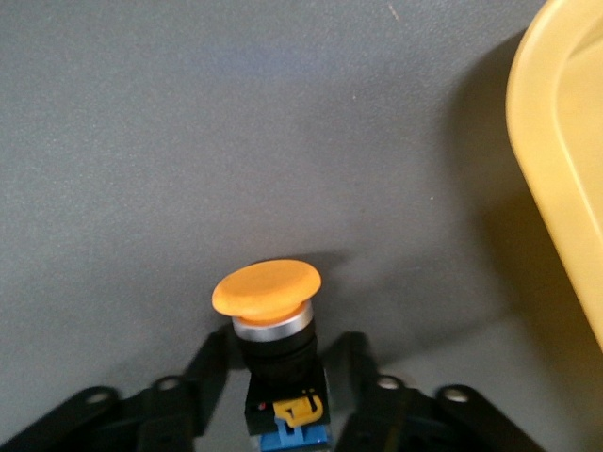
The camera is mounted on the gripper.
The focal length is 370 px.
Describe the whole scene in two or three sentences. A black gripper is at the bottom of the view, with a push button that has an orange mushroom-shaped cap, a silver ring and a black body between its fingers. The surface behind is plain grey. Part of a yellow container with a rounded rim shows at the right edge.
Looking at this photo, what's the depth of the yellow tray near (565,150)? 107 millimeters
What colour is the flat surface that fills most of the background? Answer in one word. Grey
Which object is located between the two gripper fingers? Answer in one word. Button
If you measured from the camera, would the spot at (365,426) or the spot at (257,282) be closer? The spot at (365,426)
